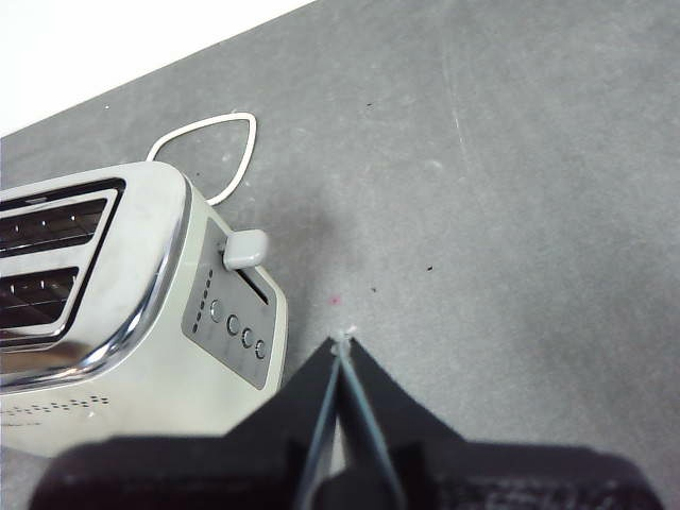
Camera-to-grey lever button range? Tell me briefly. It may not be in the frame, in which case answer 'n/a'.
It's 31.4 centimeters away.
